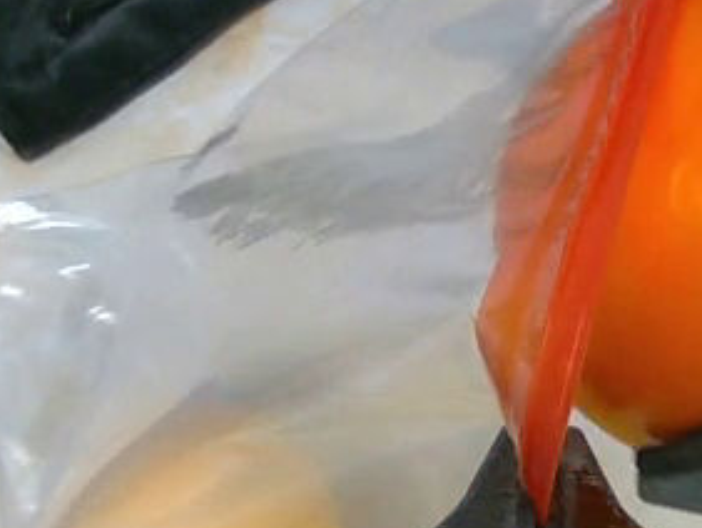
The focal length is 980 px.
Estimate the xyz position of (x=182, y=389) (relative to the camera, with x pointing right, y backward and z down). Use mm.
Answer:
(-60, -373, 47)

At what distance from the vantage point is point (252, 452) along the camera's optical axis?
14.35 inches

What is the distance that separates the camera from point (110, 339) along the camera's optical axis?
0.386 meters

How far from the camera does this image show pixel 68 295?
15.56 inches

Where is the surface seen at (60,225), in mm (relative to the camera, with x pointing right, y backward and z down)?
(-110, -407, -14)

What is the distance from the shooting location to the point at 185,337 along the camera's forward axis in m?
0.383

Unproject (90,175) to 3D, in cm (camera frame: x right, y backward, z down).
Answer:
(-10.1, -41.6, -3.4)

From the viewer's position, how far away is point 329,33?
1.408 feet

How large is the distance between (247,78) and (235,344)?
0.123 metres

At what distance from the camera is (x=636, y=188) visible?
0.422ft

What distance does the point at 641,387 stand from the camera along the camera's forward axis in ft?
0.438

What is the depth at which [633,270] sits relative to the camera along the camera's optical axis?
5.09 inches

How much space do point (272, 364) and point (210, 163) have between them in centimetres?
9.2

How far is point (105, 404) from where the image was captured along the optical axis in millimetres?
374
